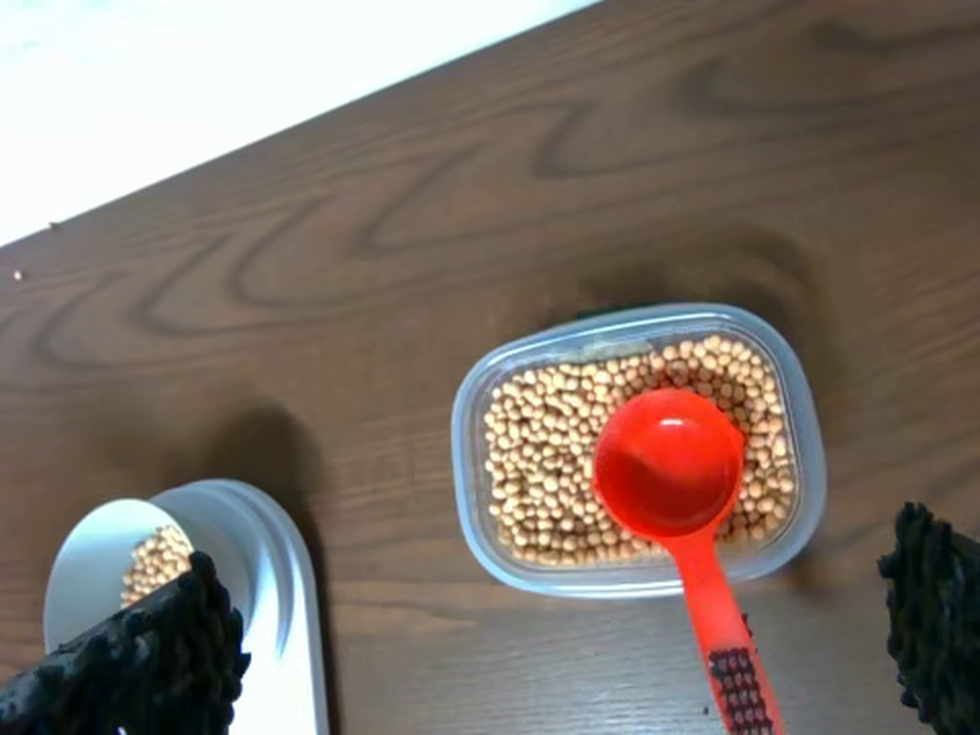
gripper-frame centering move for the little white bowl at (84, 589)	Left 268 mm, down 209 mm.
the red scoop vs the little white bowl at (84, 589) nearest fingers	The red scoop.
